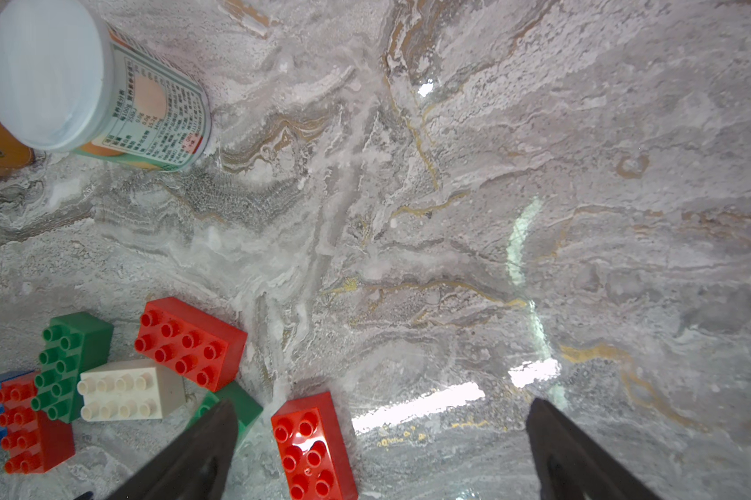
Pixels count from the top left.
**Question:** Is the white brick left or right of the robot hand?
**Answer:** Left

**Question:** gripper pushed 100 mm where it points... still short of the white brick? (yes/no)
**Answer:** No

